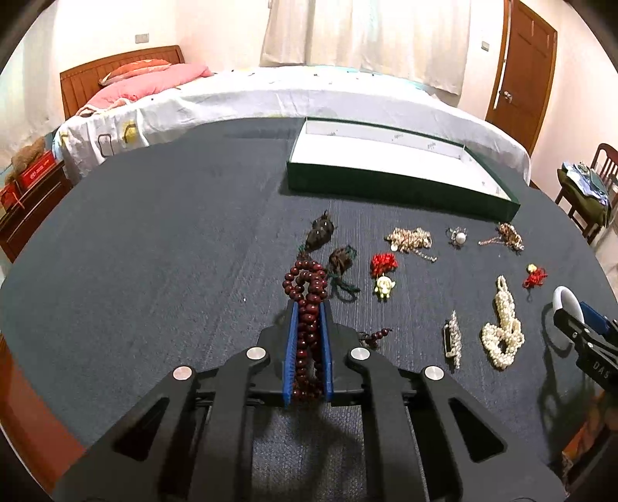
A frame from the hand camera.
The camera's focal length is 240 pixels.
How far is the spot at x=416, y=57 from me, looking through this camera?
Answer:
That's 125.1 centimeters.
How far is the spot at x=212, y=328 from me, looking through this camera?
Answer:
That's 14.5 centimeters.
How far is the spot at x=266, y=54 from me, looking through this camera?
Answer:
That's 142.1 centimeters.
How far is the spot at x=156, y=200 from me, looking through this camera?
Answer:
That's 24.6 centimeters.
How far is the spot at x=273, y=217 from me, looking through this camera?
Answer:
That's 22.9 centimeters.
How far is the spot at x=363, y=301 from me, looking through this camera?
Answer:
That's 16.7 centimeters.
